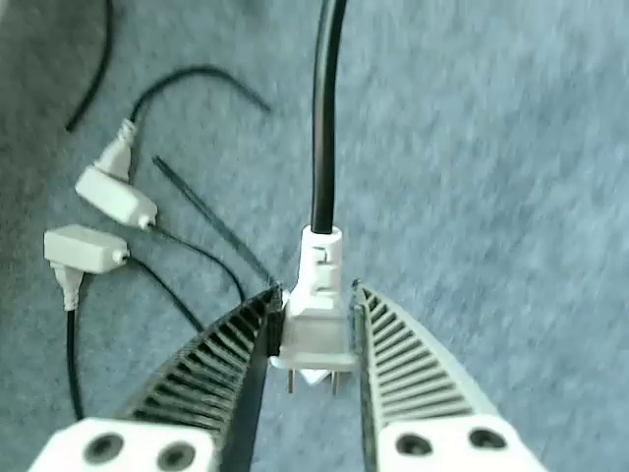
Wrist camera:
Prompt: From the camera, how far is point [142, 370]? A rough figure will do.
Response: 13in.

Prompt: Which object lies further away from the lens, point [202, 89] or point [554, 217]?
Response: Point [202, 89].

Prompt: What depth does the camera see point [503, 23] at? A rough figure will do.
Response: 10in.

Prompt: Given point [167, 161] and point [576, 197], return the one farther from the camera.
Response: Point [167, 161].

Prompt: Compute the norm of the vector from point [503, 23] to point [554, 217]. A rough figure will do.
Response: 5in.

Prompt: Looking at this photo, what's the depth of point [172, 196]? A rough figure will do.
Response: 13in.

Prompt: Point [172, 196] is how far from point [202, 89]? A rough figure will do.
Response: 3in.

